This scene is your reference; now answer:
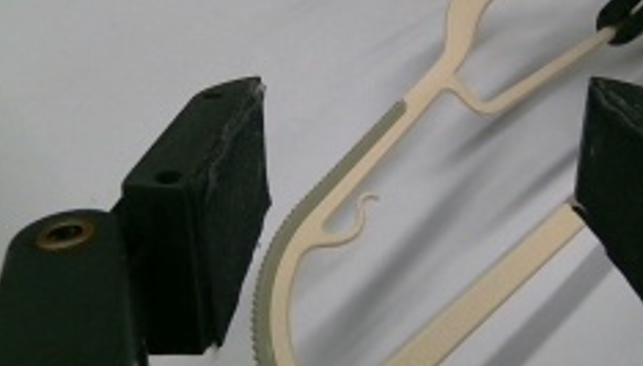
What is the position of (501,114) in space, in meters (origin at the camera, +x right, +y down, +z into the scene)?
(0.098, -0.037, 0.315)

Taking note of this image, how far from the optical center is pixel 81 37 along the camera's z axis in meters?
0.37

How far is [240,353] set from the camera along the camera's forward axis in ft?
0.79

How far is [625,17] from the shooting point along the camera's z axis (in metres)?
0.28

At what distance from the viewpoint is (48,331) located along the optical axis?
6.1cm

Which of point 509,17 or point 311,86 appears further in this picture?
point 509,17

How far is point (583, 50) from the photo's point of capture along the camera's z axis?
0.32 metres

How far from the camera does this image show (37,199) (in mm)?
293

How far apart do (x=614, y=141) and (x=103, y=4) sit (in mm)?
376

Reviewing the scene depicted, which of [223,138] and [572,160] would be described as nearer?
[223,138]

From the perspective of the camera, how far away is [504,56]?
0.35 metres

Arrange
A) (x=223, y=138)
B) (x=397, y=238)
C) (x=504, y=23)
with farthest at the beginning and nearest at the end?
(x=504, y=23) > (x=397, y=238) > (x=223, y=138)

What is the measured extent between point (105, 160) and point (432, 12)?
217 millimetres

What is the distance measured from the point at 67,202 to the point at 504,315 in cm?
20.2

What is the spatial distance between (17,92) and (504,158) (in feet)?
0.87

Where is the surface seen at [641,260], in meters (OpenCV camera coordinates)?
(0.047, 0.011, 0.084)

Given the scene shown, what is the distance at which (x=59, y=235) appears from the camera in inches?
3.01

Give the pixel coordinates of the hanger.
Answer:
[465,23]
